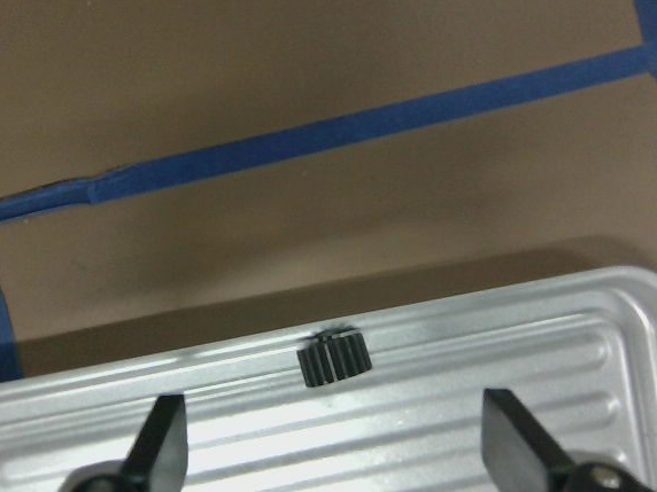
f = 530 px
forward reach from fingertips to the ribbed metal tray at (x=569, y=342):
2.0 cm
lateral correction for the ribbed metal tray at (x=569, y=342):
Right
